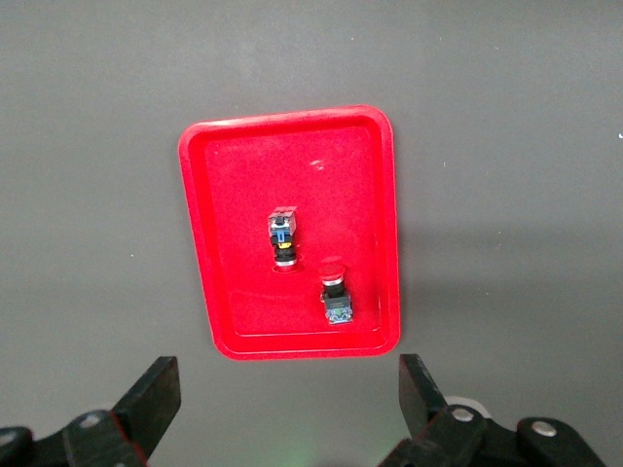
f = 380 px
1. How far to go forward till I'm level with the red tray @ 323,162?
about 33.5 cm
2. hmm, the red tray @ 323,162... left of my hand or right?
right
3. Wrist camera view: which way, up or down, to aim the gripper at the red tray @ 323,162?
up
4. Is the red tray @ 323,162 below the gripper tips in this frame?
no
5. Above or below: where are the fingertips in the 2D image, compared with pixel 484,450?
above
